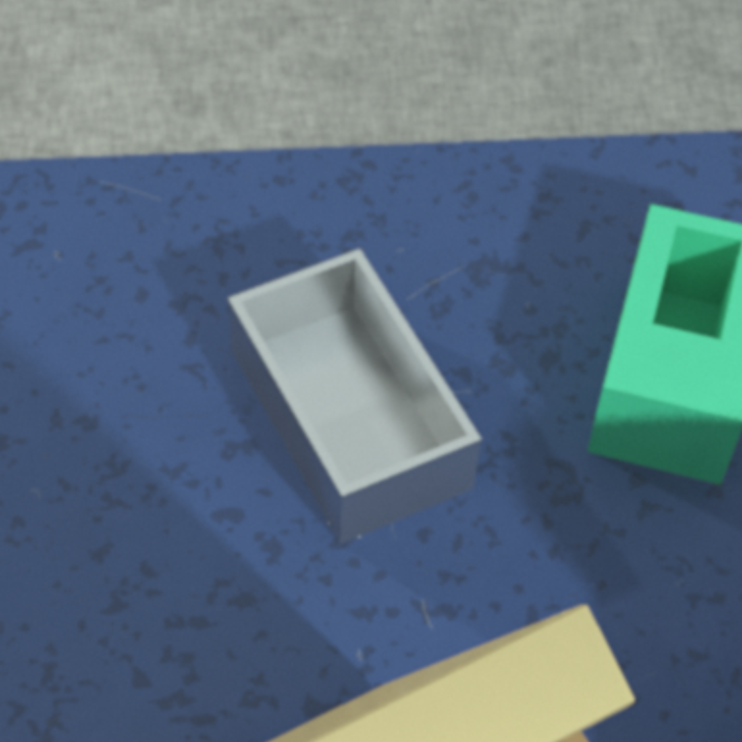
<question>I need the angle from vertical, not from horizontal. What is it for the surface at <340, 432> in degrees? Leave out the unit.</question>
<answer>90</answer>
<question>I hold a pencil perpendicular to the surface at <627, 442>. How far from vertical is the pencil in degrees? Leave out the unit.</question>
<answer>90</answer>
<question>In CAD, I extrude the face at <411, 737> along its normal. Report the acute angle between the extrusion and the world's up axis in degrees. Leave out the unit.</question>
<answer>23</answer>
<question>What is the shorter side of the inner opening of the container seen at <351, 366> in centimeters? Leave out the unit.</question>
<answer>3.4</answer>
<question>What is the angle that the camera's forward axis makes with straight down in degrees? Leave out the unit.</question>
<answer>36</answer>
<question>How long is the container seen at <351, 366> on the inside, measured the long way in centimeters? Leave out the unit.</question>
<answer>6.3</answer>
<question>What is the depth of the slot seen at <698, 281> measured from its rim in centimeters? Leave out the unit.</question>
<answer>2.8</answer>
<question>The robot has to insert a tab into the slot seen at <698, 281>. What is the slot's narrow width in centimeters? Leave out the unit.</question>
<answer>1.8</answer>
